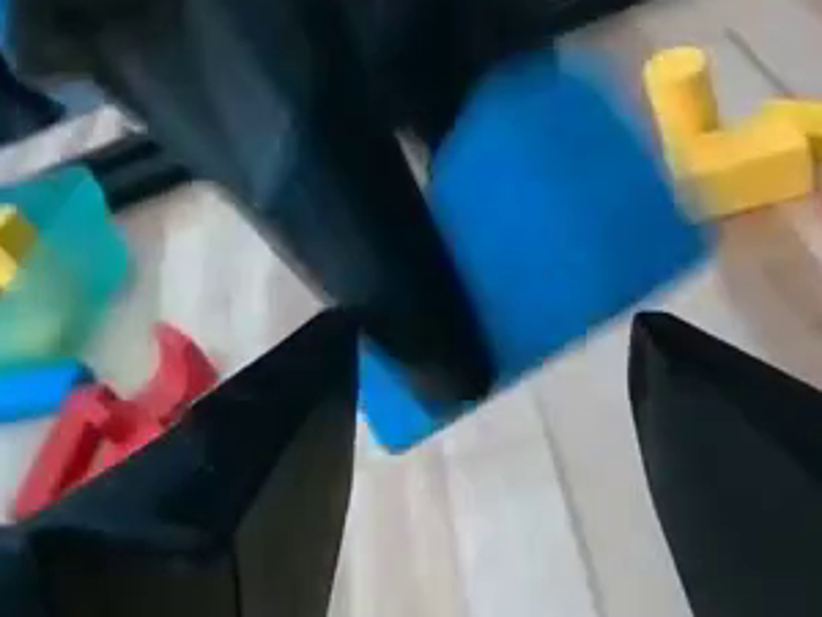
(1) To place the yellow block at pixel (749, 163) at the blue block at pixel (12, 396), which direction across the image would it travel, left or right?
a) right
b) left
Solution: b
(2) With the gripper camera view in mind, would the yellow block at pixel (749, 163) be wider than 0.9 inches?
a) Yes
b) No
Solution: a
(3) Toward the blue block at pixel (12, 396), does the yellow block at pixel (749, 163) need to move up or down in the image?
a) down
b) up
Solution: a
